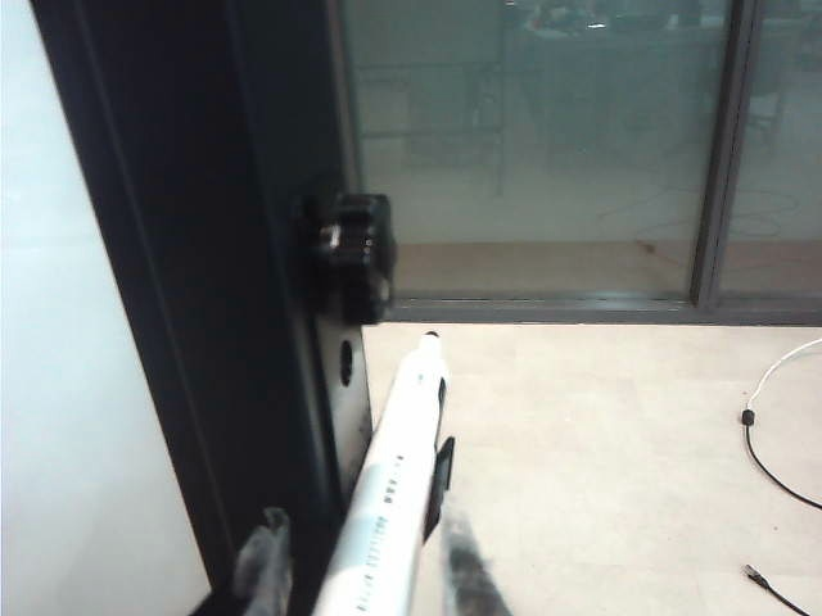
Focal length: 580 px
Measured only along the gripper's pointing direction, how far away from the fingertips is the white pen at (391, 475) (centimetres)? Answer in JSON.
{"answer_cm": 1.5}

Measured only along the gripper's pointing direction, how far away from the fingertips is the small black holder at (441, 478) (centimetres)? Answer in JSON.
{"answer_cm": 2.1}

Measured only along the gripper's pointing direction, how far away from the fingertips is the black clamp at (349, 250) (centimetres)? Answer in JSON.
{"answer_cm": 1.8}

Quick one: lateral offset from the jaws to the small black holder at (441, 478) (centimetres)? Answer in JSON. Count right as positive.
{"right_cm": 1.3}

